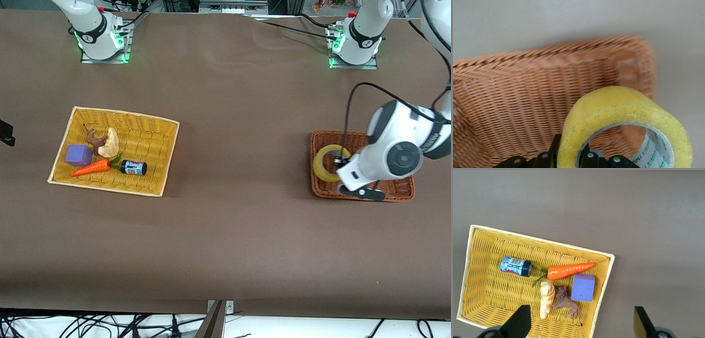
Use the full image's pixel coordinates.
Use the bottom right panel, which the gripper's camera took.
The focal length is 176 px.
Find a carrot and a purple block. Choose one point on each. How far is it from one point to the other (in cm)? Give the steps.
Carrot: at (569, 269), depth ≈ 51.2 cm
Purple block: at (583, 287), depth ≈ 48.7 cm
Offset in the image plane ≈ 6.3 cm
Depth offset = 51.2 - 48.7 = 2.5 cm
Distance = √(offset in the image plane² + depth offset²) = √(6.3² + 2.5²) = 6.8 cm
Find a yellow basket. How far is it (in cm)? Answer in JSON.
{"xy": [558, 330], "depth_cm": 53.5}
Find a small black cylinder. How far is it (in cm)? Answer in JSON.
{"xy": [516, 266], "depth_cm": 49.0}
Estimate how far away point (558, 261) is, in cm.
53.7
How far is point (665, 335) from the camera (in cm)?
10.3
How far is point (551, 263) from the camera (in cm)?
53.7
